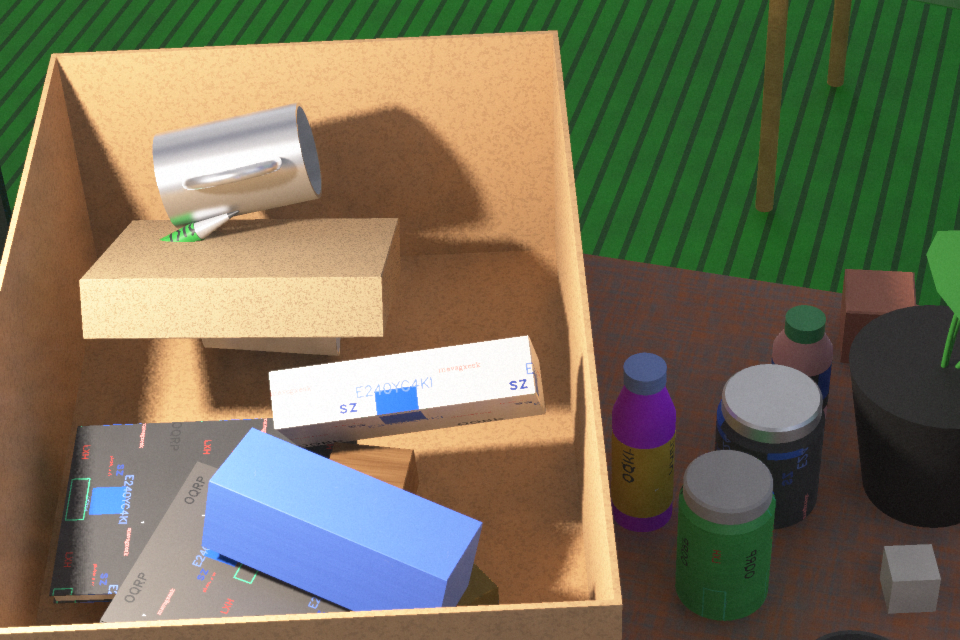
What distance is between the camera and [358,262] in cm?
142.5

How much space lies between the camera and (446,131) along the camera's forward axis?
1633mm

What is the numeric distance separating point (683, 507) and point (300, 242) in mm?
356

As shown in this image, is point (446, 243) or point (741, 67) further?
point (741, 67)

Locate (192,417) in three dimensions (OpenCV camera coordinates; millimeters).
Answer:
(-226, 77, 1570)

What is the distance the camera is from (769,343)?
1.617 meters

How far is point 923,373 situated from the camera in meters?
1.409

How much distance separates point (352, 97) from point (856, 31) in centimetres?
211.2

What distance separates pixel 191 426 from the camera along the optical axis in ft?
4.686

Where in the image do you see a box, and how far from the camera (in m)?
(408, 392), 1.320 m

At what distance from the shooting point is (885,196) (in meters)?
3.177

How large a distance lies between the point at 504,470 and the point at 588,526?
153 millimetres

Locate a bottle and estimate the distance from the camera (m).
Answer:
(643, 446), 1.407 m

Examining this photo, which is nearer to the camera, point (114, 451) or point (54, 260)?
point (114, 451)

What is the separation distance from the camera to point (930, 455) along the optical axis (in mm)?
1392

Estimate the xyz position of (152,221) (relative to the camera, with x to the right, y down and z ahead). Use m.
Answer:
(-0.257, -0.077, 1.566)

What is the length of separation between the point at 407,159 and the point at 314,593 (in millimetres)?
478

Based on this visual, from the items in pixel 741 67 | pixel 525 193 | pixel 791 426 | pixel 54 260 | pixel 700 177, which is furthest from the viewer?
pixel 741 67

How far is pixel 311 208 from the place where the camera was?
1679 mm
